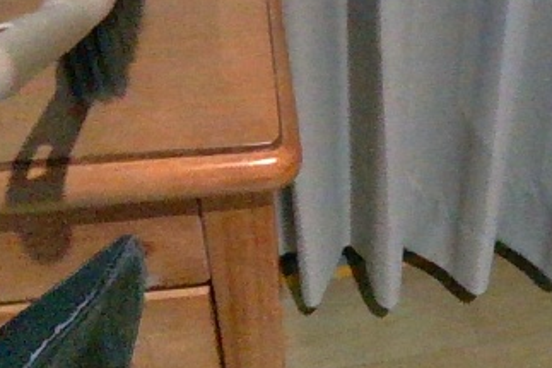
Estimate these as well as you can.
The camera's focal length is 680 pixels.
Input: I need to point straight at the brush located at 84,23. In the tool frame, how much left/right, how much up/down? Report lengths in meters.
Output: 0.146 m to the left, then 0.062 m down
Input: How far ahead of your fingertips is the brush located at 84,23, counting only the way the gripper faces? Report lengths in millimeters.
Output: about 238 mm
